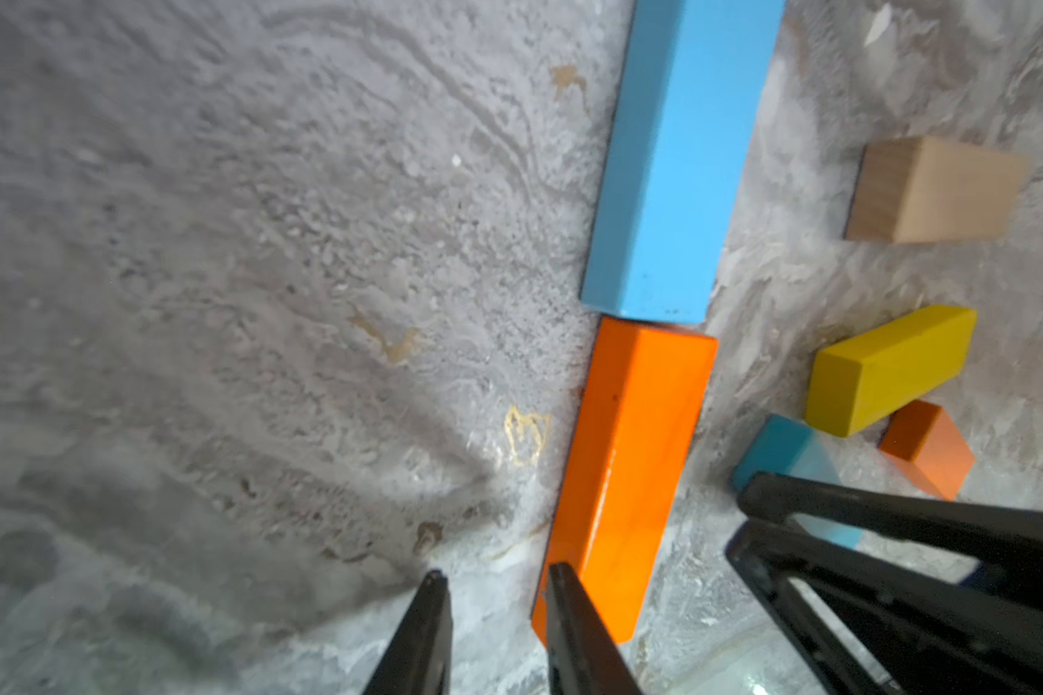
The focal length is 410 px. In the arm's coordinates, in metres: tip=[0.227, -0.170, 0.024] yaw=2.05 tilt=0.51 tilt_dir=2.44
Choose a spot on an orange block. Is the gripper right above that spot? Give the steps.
Orange block: pixel (652, 362)
Going straight down, the gripper lands at: (479, 549)
Error right in the picture ≈ 0.037 m
Error up in the picture ≈ 0.046 m
Picture right, in the arm's axes = (cos(yaw), sin(yaw)) = (cos(2.05), sin(2.05)) = (-0.461, 0.887)
Picture up, in the arm's axes = (-sin(yaw), cos(yaw)) = (-0.887, -0.461)
Move = error right · picture right + error up · picture up = 0.037 · (-0.461, 0.887) + 0.046 · (-0.887, -0.461) = (-0.058, 0.012) m
New position = tip + move = (0.227, -0.170) + (-0.058, 0.012) = (0.169, -0.158) m
Length of the move = √((-0.058)² + 0.012²) = 0.059 m
Lined up (within 0.02 m)? 0.059 ≥ 0.02, so no
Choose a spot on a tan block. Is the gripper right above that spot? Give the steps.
Tan block: pixel (935, 187)
Going straight down, the gripper lands at: (479, 549)
Error right in the picture ≈ 0.152 m
Error up in the picture ≈ 0.086 m
Picture right, in the arm's axes = (cos(yaw), sin(yaw)) = (cos(2.05), sin(2.05)) = (-0.461, 0.887)
Picture up, in the arm's axes = (-sin(yaw), cos(yaw)) = (-0.887, -0.461)
Move = error right · picture right + error up · picture up = 0.152 · (-0.461, 0.887) + 0.086 · (-0.887, -0.461) = (-0.146, 0.095) m
New position = tip + move = (0.227, -0.170) + (-0.146, 0.095) = (0.081, -0.075) m
Length of the move = √((-0.146)² + 0.095²) = 0.174 m
Lined up (within 0.02 m)? 0.174 ≥ 0.02, so no
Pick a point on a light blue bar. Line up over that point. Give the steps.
Light blue bar: pixel (705, 26)
Going straight down, the gripper lands at: (479, 549)
Error right in the picture ≈ 0.041 m
Error up in the picture ≈ 0.109 m
Picture right, in the arm's axes = (cos(yaw), sin(yaw)) = (cos(2.05), sin(2.05)) = (-0.461, 0.887)
Picture up, in the arm's axes = (-sin(yaw), cos(yaw)) = (-0.887, -0.461)
Move = error right · picture right + error up · picture up = 0.041 · (-0.461, 0.887) + 0.109 · (-0.887, -0.461) = (-0.116, -0.014) m
New position = tip + move = (0.227, -0.170) + (-0.116, -0.014) = (0.111, -0.184) m
Length of the move = √((-0.116)² + (-0.014)²) = 0.117 m
Lined up before moving (within 0.02 m)? 0.117 ≥ 0.02, so no
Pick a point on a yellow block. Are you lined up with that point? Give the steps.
Yellow block: pixel (879, 369)
Going straight down, the gripper lands at: (479, 549)
Error right in the picture ≈ 0.150 m
Error up in the picture ≈ 0.028 m
Picture right, in the arm's axes = (cos(yaw), sin(yaw)) = (cos(2.05), sin(2.05)) = (-0.461, 0.887)
Picture up, in the arm's axes = (-sin(yaw), cos(yaw)) = (-0.887, -0.461)
Move = error right · picture right + error up · picture up = 0.150 · (-0.461, 0.887) + 0.028 · (-0.887, -0.461) = (-0.094, 0.120) m
New position = tip + move = (0.227, -0.170) + (-0.094, 0.120) = (0.133, -0.050) m
Length of the move = √((-0.094)² + 0.120²) = 0.152 m
Lined up (within 0.02 m)? 0.152 ≥ 0.02, so no
